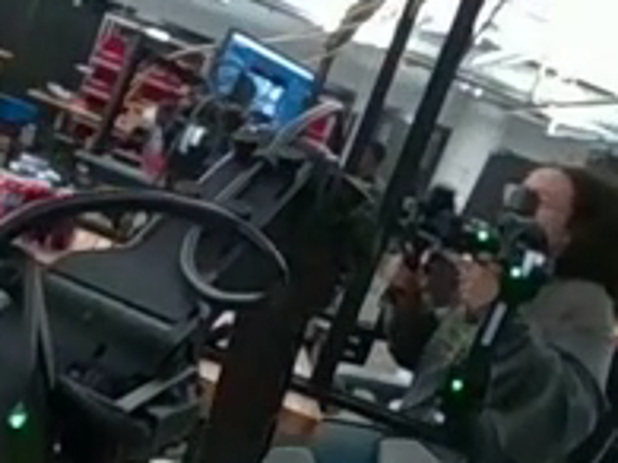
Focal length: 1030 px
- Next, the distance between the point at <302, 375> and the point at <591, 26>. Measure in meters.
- Between the point at <302, 375> and the point at <591, 26>, the distance is 3.86 metres.
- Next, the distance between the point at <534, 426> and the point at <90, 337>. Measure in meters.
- Between the point at <534, 426> and the point at <90, 337>, the distance is 1.68 metres.
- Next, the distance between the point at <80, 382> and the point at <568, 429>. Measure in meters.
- Between the point at <80, 382> and the point at <568, 429>, the distance is 1.72 metres.
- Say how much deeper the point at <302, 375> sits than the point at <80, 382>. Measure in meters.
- Compared with the point at <80, 382>, the point at <302, 375> is farther from the lens by 1.69 metres.
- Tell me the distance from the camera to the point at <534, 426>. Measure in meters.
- The point at <534, 426> has a depth from the camera of 1.94 metres.
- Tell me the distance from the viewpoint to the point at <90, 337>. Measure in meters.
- The point at <90, 337> appears at a camera distance of 0.37 metres.
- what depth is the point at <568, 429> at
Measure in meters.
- Looking through the camera, the point at <568, 429> is about 1.93 metres away.
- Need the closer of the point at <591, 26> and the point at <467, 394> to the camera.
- Between the point at <467, 394> and the point at <591, 26>, the nearer to the camera turns out to be the point at <467, 394>.
